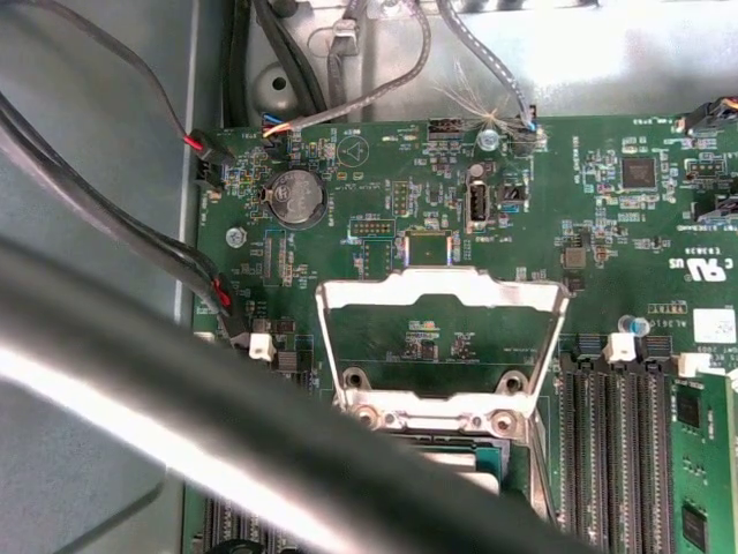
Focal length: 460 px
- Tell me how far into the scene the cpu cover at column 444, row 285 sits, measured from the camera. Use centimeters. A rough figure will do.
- About 11 cm.
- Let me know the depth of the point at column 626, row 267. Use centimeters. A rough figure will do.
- About 16 cm.
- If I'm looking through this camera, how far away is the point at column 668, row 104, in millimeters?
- About 173 mm.
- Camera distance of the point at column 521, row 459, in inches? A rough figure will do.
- About 6 in.
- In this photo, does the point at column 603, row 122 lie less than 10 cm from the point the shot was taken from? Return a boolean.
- False
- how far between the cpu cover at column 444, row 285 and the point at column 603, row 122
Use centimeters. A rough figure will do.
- About 10 cm.
